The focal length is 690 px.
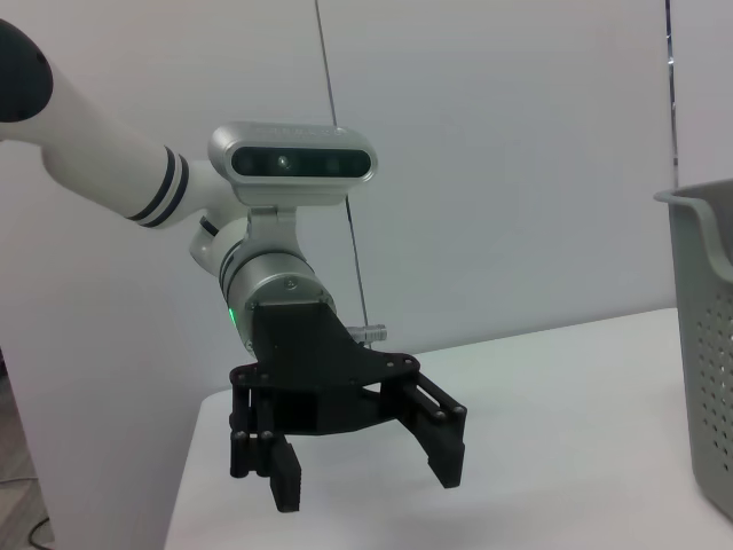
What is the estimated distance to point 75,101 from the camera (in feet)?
1.291

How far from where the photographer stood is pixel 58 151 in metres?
0.397

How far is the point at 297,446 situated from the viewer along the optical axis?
2.062ft

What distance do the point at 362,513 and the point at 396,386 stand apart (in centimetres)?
18.6

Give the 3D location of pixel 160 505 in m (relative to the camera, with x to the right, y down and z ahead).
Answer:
(-0.252, 0.271, 0.827)

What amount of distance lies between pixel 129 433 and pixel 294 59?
0.465 metres

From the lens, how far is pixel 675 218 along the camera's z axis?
40.6 centimetres

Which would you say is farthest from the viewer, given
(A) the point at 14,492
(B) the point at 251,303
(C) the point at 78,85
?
(A) the point at 14,492

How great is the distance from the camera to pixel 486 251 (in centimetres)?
82.1

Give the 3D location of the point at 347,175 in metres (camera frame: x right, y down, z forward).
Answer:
(-0.014, -0.056, 0.382)

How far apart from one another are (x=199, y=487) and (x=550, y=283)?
1.534ft

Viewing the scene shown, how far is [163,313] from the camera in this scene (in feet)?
2.566

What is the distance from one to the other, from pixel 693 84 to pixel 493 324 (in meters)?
0.350

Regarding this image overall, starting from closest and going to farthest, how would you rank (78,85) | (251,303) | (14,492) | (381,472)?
(251,303) < (381,472) < (78,85) < (14,492)

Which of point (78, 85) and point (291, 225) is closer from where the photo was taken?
point (291, 225)

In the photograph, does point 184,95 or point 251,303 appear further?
point 184,95

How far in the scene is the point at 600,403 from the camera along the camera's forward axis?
620mm

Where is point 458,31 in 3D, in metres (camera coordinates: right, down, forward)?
(0.094, -0.271, 0.772)

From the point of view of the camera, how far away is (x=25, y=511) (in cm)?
178.4

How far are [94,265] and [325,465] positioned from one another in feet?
1.192

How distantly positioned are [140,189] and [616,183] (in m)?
0.578

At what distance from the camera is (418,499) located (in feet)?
1.667
